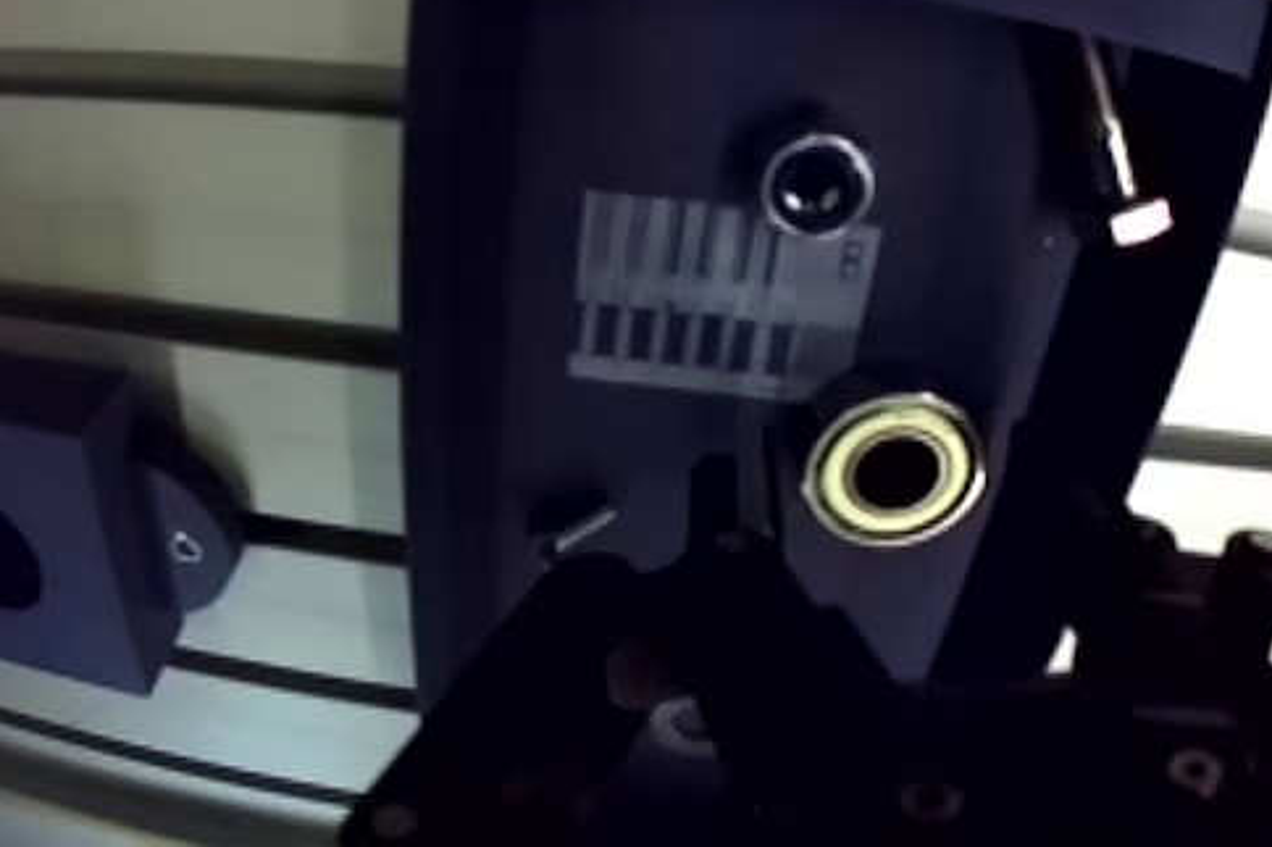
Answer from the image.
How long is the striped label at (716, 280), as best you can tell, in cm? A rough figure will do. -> 5
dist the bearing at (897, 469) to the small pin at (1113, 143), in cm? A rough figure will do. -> 7
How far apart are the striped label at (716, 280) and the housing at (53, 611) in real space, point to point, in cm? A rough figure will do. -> 16
